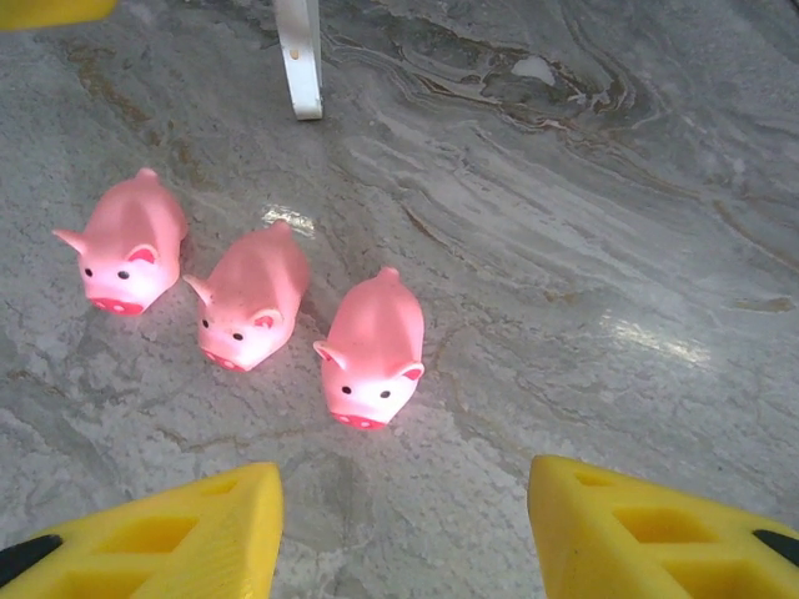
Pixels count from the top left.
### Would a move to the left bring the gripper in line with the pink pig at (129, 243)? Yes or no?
yes

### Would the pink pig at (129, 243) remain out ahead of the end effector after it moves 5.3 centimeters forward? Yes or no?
yes

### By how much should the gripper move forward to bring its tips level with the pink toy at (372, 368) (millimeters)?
51 millimeters

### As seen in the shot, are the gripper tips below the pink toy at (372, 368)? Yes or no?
yes

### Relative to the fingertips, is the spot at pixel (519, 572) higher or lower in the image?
lower

